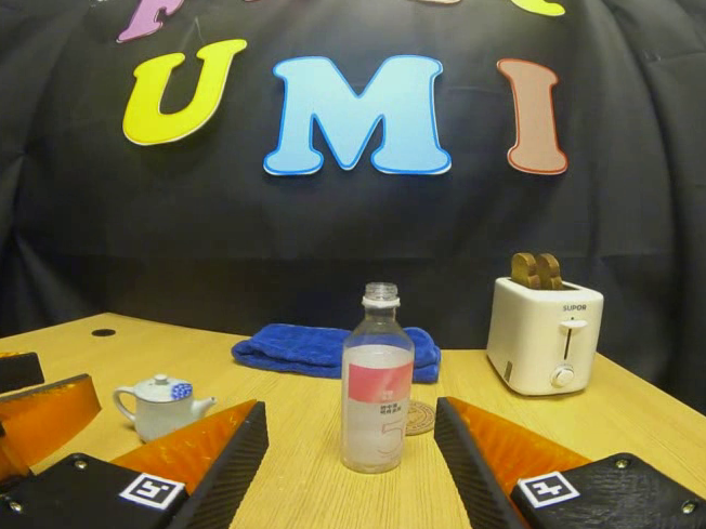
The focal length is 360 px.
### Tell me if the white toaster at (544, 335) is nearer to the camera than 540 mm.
yes

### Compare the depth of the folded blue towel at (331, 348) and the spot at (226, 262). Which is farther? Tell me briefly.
the spot at (226, 262)

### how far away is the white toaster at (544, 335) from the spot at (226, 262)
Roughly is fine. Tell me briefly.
I get 565 mm.

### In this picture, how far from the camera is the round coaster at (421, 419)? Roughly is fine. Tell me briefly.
Close to 343 mm.

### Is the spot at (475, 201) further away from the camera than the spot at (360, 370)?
yes

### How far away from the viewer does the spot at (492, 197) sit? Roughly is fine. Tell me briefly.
Looks like 605 mm.

